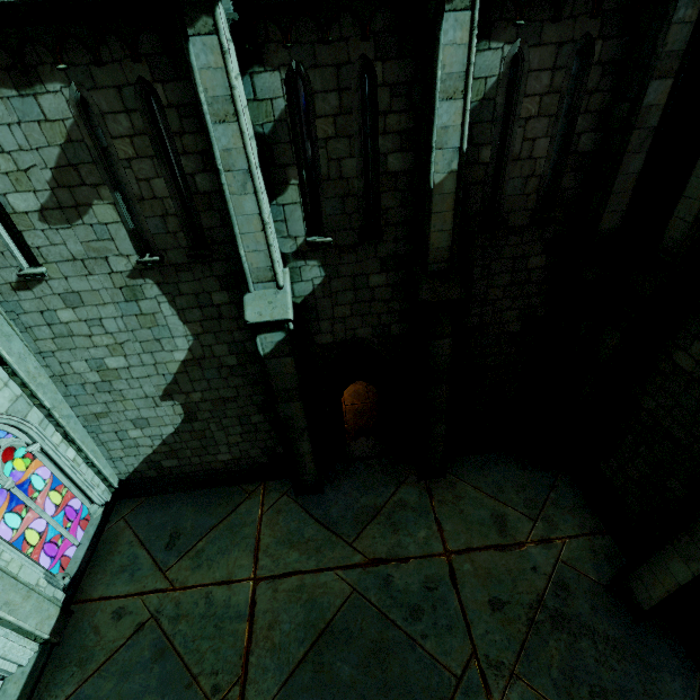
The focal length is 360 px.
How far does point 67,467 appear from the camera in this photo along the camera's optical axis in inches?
330

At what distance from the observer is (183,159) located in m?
5.64

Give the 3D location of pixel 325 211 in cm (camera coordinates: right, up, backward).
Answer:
(-44, 243, -631)

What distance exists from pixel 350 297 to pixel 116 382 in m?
5.50

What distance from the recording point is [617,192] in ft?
20.1

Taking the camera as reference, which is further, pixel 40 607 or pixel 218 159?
pixel 40 607

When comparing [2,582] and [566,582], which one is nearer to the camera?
[2,582]

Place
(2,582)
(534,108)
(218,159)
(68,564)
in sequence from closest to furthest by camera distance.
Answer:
(218,159), (534,108), (2,582), (68,564)

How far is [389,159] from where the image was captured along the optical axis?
590cm

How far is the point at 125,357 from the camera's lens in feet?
25.1

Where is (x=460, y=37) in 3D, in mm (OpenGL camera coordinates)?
(1438, 4075, -4691)

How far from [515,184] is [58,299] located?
342 inches

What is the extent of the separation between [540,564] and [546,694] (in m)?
2.15

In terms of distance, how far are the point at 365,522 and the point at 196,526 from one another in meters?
4.18

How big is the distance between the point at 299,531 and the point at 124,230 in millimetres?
7364

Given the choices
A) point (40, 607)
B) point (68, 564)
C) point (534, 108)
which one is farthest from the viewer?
point (68, 564)

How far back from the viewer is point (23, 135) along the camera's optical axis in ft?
17.3

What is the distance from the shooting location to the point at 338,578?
7.79 meters

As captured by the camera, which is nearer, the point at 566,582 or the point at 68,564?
the point at 566,582

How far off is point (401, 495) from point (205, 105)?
29.0 ft

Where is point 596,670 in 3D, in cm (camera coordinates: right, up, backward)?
(432, -561, -635)

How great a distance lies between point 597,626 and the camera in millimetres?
6829

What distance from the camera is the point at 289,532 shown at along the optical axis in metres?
8.65
